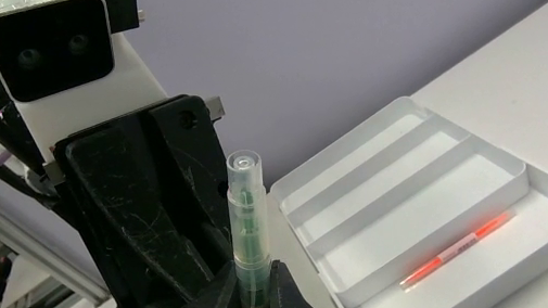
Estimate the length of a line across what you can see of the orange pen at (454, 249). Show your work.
True size ≈ 14.9 cm
Opposite edges: (401, 286), (510, 212)
Size in the image = √((510 - 401)² + (286 - 212)²) = 132 px
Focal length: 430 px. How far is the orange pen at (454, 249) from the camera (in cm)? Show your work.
Distance from the camera = focal length · true size / size in the image = 430 · 14.9 / 132 = 48.5 cm
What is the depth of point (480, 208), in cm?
47.3
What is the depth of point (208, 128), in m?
0.173
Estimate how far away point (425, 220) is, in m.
0.532
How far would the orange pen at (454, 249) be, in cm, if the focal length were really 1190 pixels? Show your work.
Distance from the camera = focal length · true size / size in the image = 1190 · 14.9 / 132 = 134.3 cm
